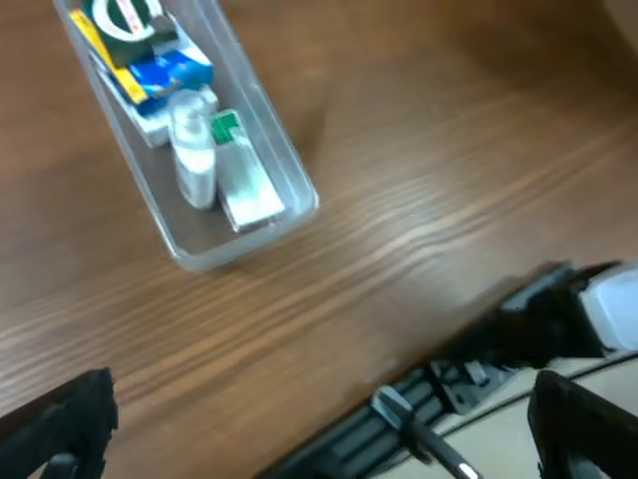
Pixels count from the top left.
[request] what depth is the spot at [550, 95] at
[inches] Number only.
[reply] 24.7
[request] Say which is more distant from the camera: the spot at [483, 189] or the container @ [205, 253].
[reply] spot at [483, 189]
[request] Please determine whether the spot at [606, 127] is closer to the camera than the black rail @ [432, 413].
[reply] No.
